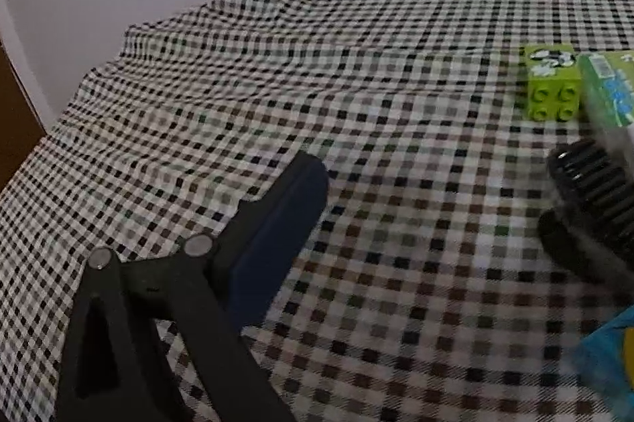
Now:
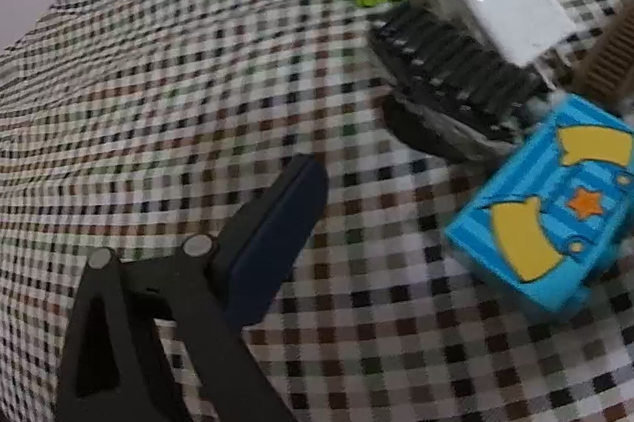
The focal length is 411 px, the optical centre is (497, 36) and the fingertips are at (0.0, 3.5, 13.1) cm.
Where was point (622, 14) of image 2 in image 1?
out of view
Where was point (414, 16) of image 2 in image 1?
[592, 154]
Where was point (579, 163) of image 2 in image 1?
out of view
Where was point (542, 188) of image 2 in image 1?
out of view
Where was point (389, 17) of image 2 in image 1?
[571, 150]
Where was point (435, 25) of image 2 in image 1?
[607, 164]
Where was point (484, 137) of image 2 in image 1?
[631, 269]
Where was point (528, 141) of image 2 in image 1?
out of view
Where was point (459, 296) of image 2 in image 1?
[563, 391]
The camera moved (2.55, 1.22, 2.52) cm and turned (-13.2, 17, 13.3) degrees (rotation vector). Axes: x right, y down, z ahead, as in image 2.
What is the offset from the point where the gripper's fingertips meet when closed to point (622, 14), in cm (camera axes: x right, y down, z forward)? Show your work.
Match in image 1: out of view, so can't triangulate
Estimated depth ≈ 19.0 cm
Right of the camera ≈ 6.0 cm
Down from the camera ≈ -1.1 cm
From the fingertips = (right, down, depth) - fingertips = (6.0, -1.1, 19.0) - (0.0, 3.5, 13.1) = (6.0, -4.6, 5.9) cm
If I closed now, would that point be between the fingertips? no
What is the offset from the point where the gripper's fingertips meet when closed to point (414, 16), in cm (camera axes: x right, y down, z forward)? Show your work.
Match in image 1: (592, 154)
Lens distortion: too large to triangulate
Estimated depth ≈ 14.8 cm
Right of the camera = (x - centre x) × depth / focal length = (414 - 497) × 14.8 / 411 = -3.0 cm
Down from the camera = (y - centre y) × depth / focal length = (16 - 36) × 14.8 / 411 = -0.7 cm
From the fingertips = (right, down, depth) - fingertips = (-3.0, -0.7, 14.8) - (0.0, 3.5, 13.1) = (-3.0, -4.2, 1.7) cm
If I closed now, would that point be between the fingertips? no
